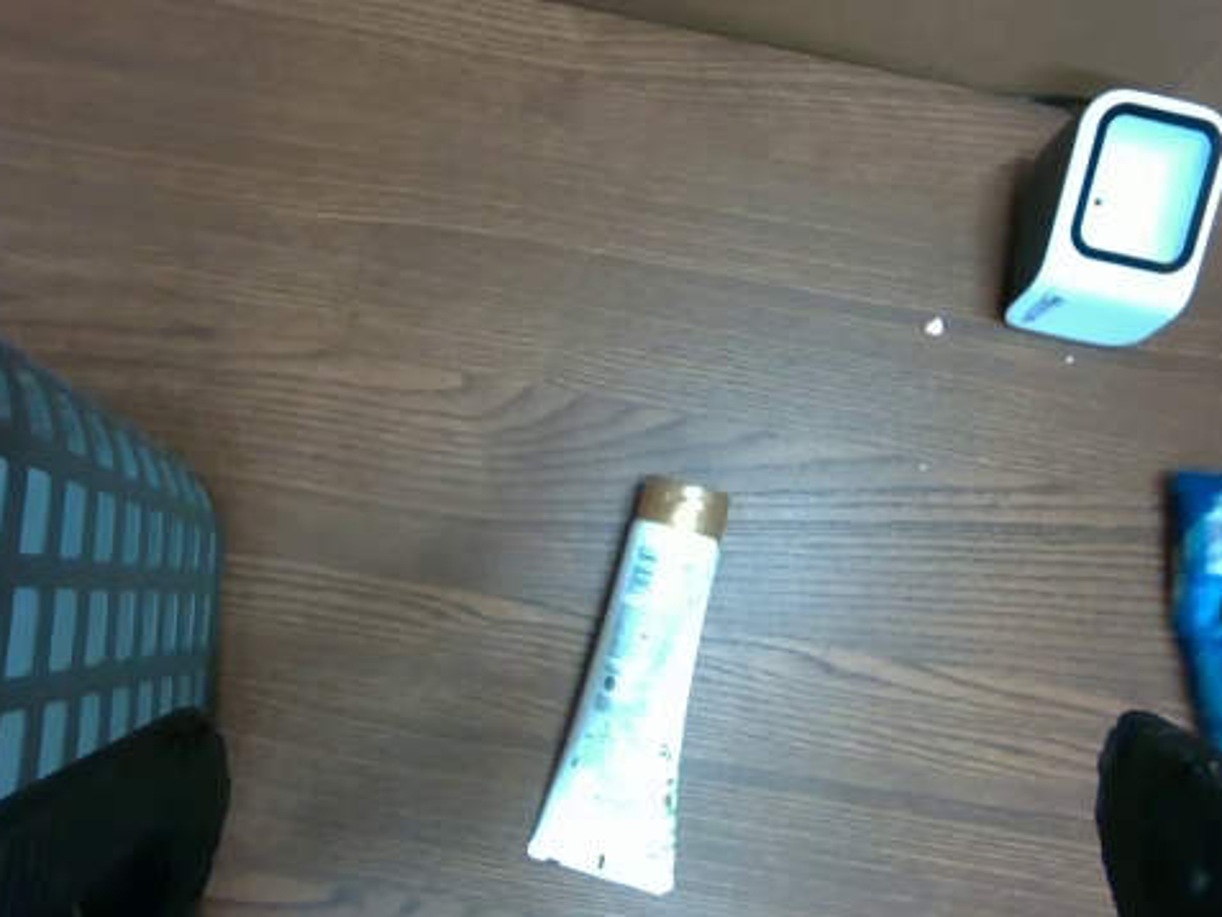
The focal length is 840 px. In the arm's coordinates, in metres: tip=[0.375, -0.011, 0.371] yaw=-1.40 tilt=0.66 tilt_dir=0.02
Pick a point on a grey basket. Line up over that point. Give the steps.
Grey basket: at (21, 526)
Where the gripper would land: (569, 652)
Offset right in the image ≈ -0.165 m
Offset up in the image ≈ 0.042 m
Image right, in the arm's axes = (cos(yaw), sin(yaw)) = (cos(-1.40), sin(-1.40)) = (0.170, -0.985)
Image up, in the arm's axes = (-sin(yaw), cos(yaw)) = (0.985, 0.170)
Move = offset right × image right + offset up × image up = -0.165 × (0.170, -0.985) + 0.042 × (0.985, 0.170) = (0.013, 0.170) m
Target = tip + move = (0.375, -0.011) + (0.013, 0.170) = (0.388, 0.159) m
Length of the move = √(0.013² + 0.170²) = 0.170 m
Lined up already (within 0.02 m)? 0.170 ≥ 0.02, so no
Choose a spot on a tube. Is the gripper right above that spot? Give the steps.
Tube: at (603, 833)
Where the gripper would land: (569, 652)
Offset right in the image ≈ 0.020 m
Offset up in the image ≈ -0.092 m
Image right, in the arm's axes = (cos(yaw), sin(yaw)) = (cos(-1.40), sin(-1.40)) = (0.170, -0.985)
Image up, in the arm's axes = (-sin(yaw), cos(yaw)) = (0.985, 0.170)
Move = offset right × image right + offset up × image up = 0.020 × (0.170, -0.985) + (-0.092) × (0.985, 0.170) = (-0.087, -0.035) m
Target = tip + move = (0.375, -0.011) + (-0.087, -0.035) = (0.288, -0.046) m
Length of the move = √((-0.087)² + (-0.035)²) = 0.094 m
Lined up (within 0.02 m)? 0.094 ≥ 0.02, so no
